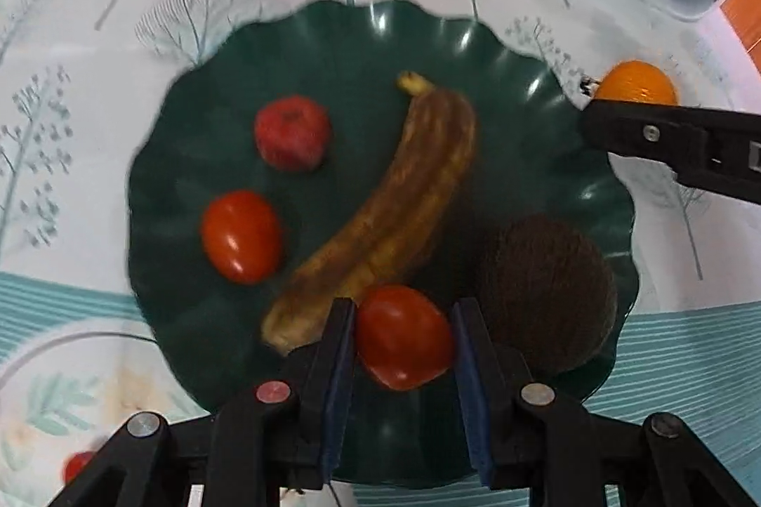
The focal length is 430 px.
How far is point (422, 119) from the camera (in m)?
0.19
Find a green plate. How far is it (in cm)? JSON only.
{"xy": [339, 55], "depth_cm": 22.4}
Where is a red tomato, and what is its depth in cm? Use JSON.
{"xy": [406, 347], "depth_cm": 10.8}
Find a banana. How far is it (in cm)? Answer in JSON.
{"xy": [390, 236], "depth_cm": 15.6}
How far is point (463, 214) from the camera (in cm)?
20.4
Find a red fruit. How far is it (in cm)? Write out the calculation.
Position in the image: (293, 128)
Opposite edges: (254, 133), (331, 133)
Span in the image = 331 - 254 = 77 px
Real span ≈ 3.3 cm
Depth = focal length · real span / span in the image = 430 · 3.3 / 77 = 18.4 cm
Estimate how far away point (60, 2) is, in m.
0.22
